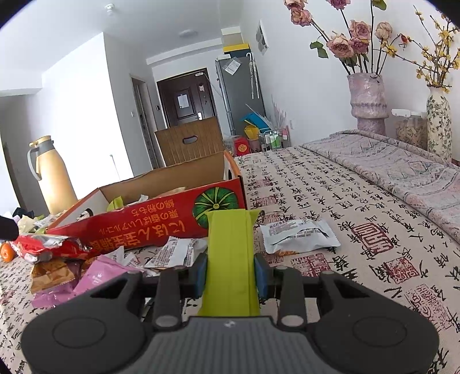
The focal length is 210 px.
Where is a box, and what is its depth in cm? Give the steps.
Position in the image: (192, 140)
Opposite edges: (160, 149), (221, 132)
Size in the image = sqrt((221 - 160)^2 + (149 - 132)^2) = 63 px
Actual size ≈ 37.7 cm
Distance = focal length * actual size / size in the image = 210 * 37.7 / 63 = 125.7 cm
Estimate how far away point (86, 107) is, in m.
2.229
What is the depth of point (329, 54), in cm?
78.3
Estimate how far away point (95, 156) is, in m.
2.524
